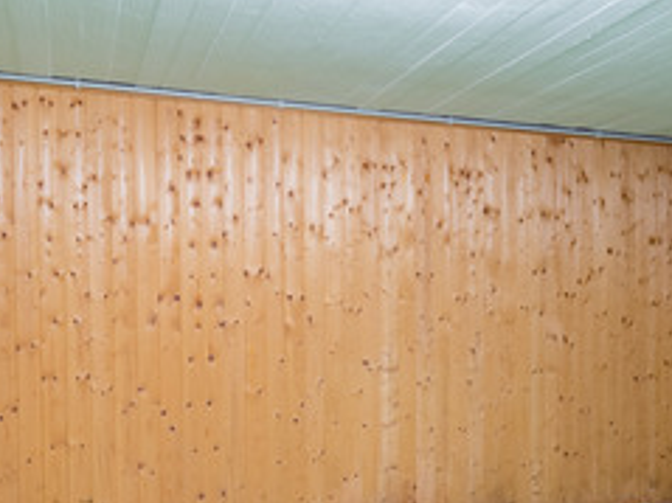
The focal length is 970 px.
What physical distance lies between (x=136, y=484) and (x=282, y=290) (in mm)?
1182

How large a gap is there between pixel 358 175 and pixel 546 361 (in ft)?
5.04

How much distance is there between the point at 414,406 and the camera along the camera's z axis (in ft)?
18.1

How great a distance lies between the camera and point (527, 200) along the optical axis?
5.71 meters

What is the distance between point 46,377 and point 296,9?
7.60 feet

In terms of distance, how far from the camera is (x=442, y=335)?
557 centimetres

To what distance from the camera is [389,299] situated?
5.50 m

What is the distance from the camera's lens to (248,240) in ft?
17.5

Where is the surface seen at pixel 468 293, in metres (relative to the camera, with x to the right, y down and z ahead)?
(0.78, 0.24, 5.61)

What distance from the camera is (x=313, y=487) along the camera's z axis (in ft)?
17.5

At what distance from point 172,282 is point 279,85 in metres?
1.11

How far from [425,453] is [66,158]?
2.34 meters

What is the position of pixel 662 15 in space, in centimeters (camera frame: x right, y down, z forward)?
(120, -88, 347)

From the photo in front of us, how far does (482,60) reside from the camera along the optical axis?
4303 mm

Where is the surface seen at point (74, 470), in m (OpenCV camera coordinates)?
(-1.17, 1.06, 5.07)

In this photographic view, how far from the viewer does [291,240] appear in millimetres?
5384

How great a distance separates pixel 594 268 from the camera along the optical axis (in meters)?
5.78
